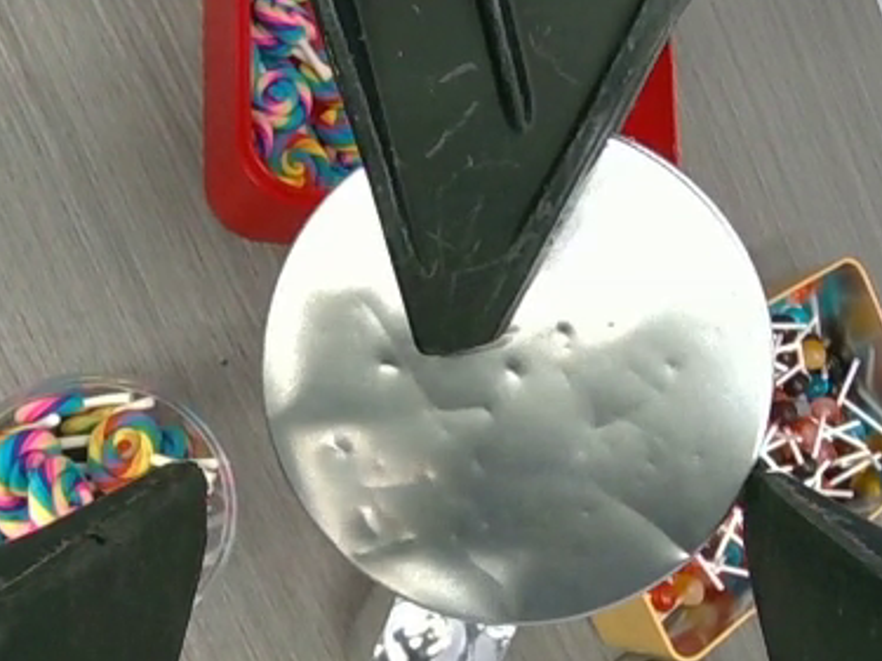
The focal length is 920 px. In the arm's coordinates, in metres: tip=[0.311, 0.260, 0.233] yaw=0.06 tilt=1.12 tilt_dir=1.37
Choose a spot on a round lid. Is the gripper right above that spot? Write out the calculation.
Round lid: pixel (523, 478)
Where the gripper would land: (470, 493)
Offset right in the image ≈ 0.005 m
Offset up in the image ≈ 0.002 m
Image right, in the arm's axes = (cos(yaw), sin(yaw)) = (cos(0.06), sin(0.06)) = (0.998, 0.060)
Image up, in the arm's axes = (-sin(yaw), cos(yaw)) = (-0.060, 0.998)
Move = offset right × image right + offset up × image up = 0.005 × (0.998, 0.060) + 0.002 × (-0.060, 0.998) = (0.005, 0.002) m
New position = tip + move = (0.311, 0.260) + (0.005, 0.002) = (0.316, 0.262) m
Distance to move = √(0.005² + 0.002²) = 0.005 m
Lined up (within 0.02 m)? 0.005 < 0.02, so yes
